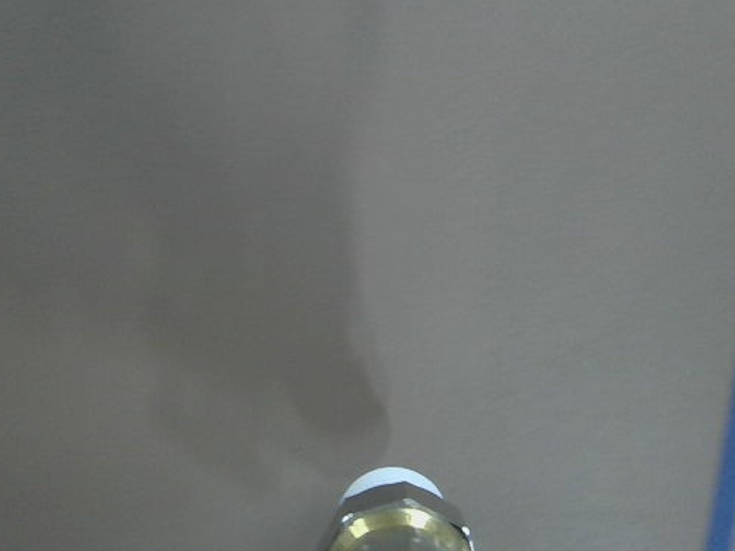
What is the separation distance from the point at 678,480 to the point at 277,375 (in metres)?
0.146

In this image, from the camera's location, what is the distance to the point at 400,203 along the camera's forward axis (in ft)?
0.731

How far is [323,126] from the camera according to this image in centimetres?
21.8

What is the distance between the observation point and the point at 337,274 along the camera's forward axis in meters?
0.227

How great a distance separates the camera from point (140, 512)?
242mm

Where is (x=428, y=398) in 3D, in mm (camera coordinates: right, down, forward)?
(21, 43, 235)

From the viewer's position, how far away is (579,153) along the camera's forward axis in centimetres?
22.1

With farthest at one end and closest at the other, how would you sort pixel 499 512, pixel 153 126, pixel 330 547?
pixel 499 512 → pixel 153 126 → pixel 330 547

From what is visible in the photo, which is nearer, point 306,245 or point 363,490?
point 363,490

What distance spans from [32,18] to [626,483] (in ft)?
0.829

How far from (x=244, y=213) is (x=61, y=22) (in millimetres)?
83

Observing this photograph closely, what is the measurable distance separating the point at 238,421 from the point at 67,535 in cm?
7.7

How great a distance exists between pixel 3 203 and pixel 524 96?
174mm

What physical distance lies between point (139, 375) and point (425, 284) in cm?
10.3

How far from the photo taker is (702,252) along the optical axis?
227 millimetres

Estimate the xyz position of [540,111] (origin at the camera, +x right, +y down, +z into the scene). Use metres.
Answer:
(0.056, -0.053, 0.218)

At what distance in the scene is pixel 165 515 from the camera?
0.242 metres

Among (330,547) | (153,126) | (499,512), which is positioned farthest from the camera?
(499,512)

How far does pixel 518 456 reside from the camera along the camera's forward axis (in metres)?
0.239

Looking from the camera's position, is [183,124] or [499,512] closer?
[183,124]

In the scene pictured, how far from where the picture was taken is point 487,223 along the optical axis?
22.5 cm

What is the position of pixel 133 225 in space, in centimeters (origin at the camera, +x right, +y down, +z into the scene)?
(-7.8, -1.7, 22.3)

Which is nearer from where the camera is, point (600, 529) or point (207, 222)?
point (207, 222)
